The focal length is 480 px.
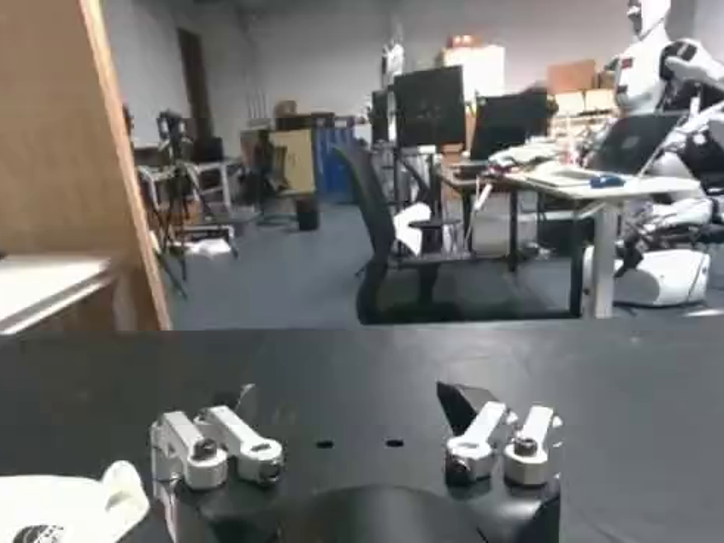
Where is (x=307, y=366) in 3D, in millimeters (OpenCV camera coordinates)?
(-61, 104, 525)

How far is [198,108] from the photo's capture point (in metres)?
7.00

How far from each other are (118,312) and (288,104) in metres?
6.23

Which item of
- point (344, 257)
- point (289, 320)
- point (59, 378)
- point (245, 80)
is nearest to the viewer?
point (59, 378)

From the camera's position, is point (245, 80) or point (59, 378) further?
point (245, 80)

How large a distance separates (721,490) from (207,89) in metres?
7.64

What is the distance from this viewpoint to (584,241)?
2.38 m

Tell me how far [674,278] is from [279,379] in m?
2.57

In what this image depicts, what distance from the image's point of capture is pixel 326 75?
22.363 feet

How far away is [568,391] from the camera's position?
0.45 metres

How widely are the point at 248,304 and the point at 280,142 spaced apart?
4.18 m

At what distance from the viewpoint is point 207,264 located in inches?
170.96

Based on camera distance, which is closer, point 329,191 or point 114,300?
point 114,300

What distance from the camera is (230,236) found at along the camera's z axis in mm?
4860

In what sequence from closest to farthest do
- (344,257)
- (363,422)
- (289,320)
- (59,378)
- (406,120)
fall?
(363,422) → (59,378) → (406,120) → (289,320) → (344,257)

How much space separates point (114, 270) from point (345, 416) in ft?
3.20

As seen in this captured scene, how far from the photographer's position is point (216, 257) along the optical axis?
4570 millimetres

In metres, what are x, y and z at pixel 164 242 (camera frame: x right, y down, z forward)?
(-1.828, -0.266, 4.317)

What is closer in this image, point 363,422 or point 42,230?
point 363,422

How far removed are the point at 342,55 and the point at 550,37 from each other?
273.1 centimetres

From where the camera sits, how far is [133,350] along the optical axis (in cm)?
59.9

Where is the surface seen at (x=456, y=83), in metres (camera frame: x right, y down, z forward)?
(0.416, -0.837, 2.186)

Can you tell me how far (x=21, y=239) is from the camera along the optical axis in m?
1.43
